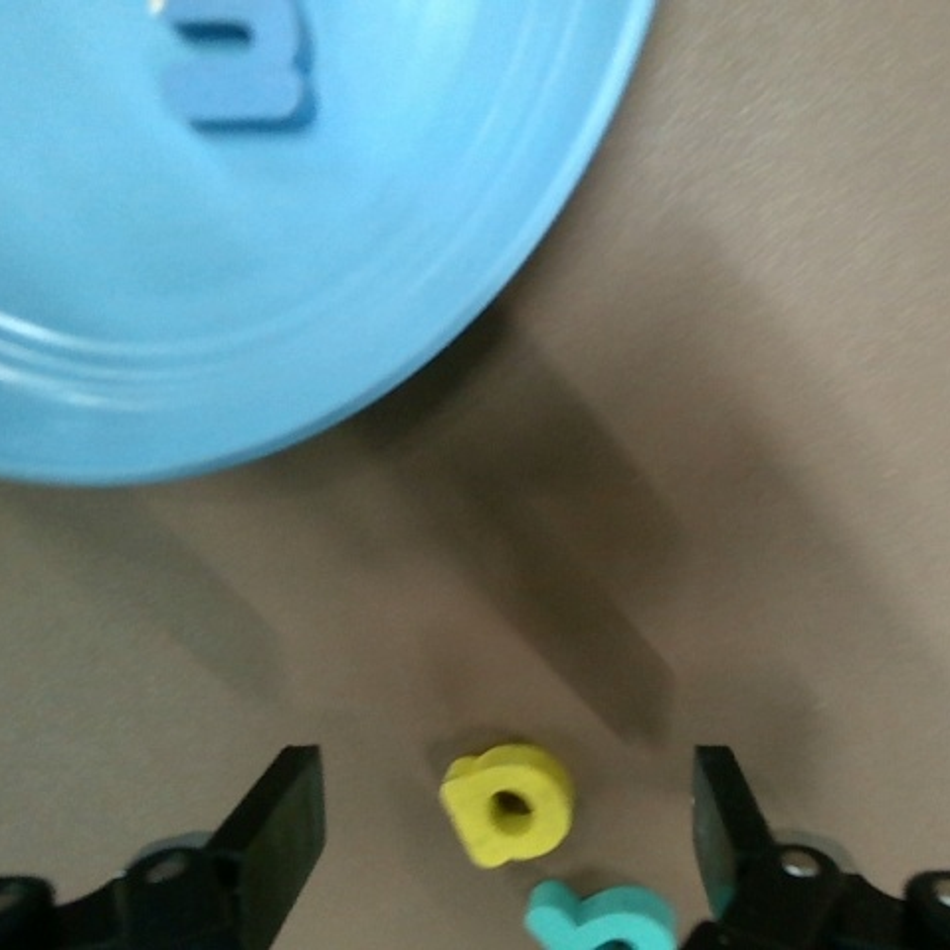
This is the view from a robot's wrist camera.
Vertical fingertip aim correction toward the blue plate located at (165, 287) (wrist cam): up
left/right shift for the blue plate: 6.1 cm left
